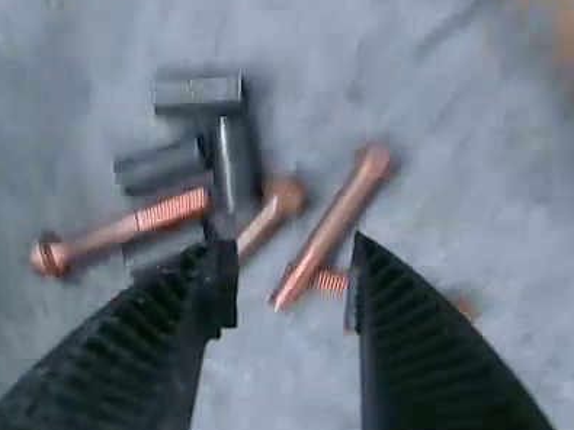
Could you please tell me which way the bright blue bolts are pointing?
The bolts are actually copper-coloured rather than bright blue, and they point in various directions.
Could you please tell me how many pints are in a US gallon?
8 US pints
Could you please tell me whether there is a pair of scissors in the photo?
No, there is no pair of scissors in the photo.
Could you check if the spot at [114, 231] is closer to the camera than 110 mm? Answer yes or no.
No
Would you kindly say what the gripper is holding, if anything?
Nothing appears to be held
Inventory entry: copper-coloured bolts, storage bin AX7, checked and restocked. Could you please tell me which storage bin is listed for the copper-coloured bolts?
Bin AX7
Let me know the depth of the spot at [196, 92]. Use a full sentence.
The spot at [196, 92] has a depth from the camera of 247 mm.
Does the point at [468, 172] appear closer to the camera than the point at [89, 392] in this picture? Answer yes or no.
No
Would the point at [368, 127] be more than 100 mm from the camera in this shot? Answer yes or no.
Yes
